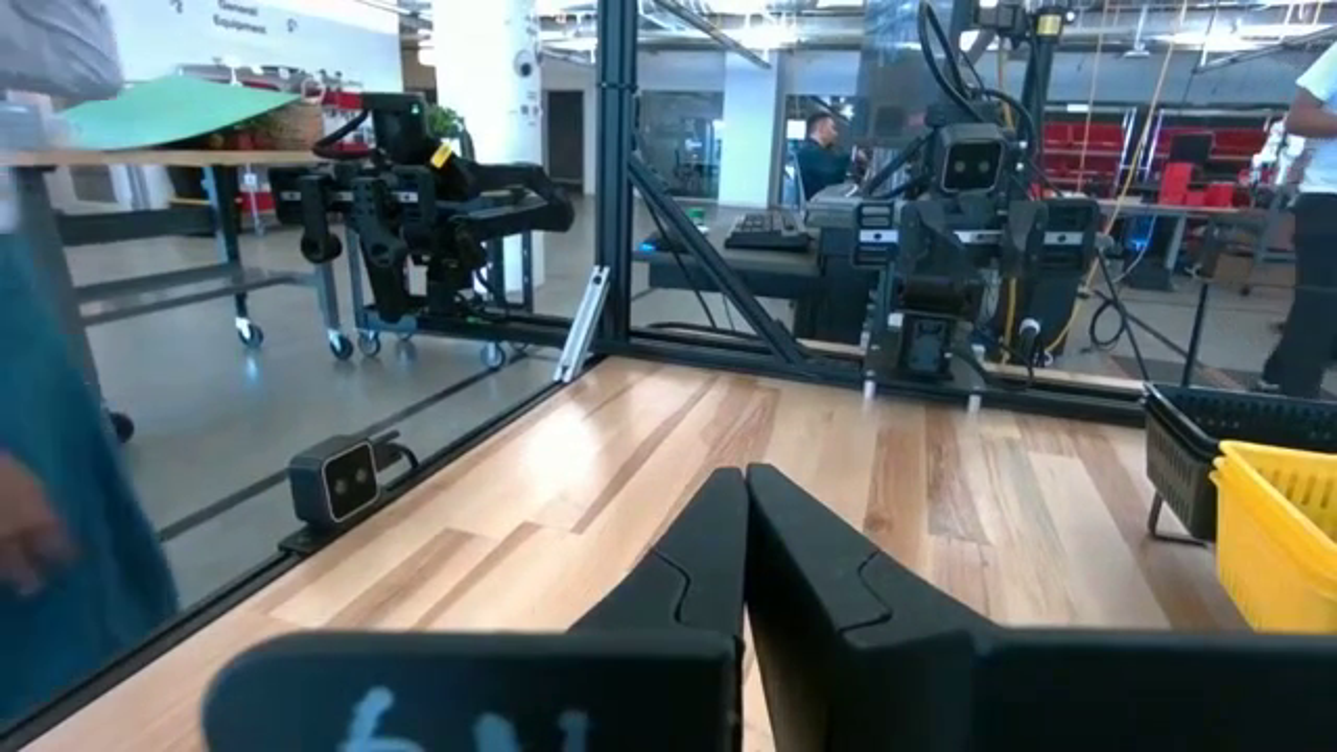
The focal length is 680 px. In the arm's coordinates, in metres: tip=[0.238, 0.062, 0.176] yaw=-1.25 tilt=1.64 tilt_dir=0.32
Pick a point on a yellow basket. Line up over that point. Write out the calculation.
Yellow basket: pixel (1287, 596)
Spot straight below the gripper: below the image
Gap right in the image ≈ 0.240 m
Gap up in the image ≈ 0.136 m
Image right, in the arm's axes = (cos(yaw), sin(yaw)) = (cos(-1.25), sin(-1.25)) = (0.315, -0.949)
Image up, in the arm's axes = (-sin(yaw), cos(yaw)) = (0.949, 0.315)
Move = gap right * image right + gap up * image up = 0.240 * (0.315, -0.949) + 0.136 * (0.949, 0.315) = (0.205, -0.185) m
Target = tip + move = (0.238, 0.062) + (0.205, -0.185) = (0.443, -0.123) m
Distance to move = sqrt(0.205^2 + (-0.185)^2) = 0.276 m
Lined up before the move (within 0.02 m)? 0.276 >= 0.02, so no
